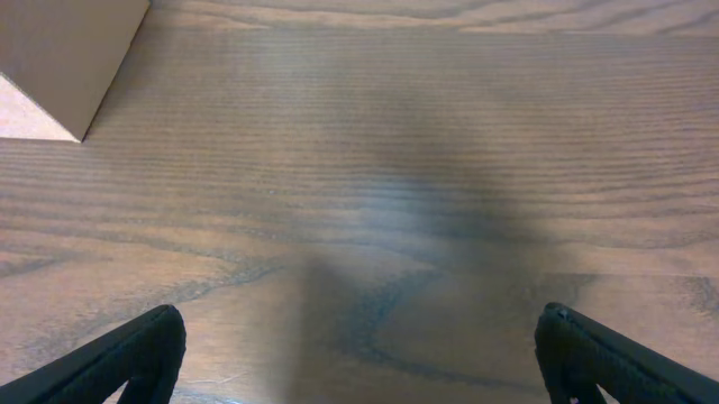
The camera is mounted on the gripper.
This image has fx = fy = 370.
Report the box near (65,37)'s offset above or below the gripper's aim line in the gripper's own frame. In metres, please. Reply in plain English.
Answer:
0.070 metres up in the wrist view.
Quick check: fingertips to the box, along the approach axis, how far? In metres, please. Reply in plain English.
Answer:
About 0.149 metres, forward only.
Which way is the box from the fingertips, left or right, and how far? In metres, please. Reply in plain English.
Answer:
0.164 metres to the left, approximately.
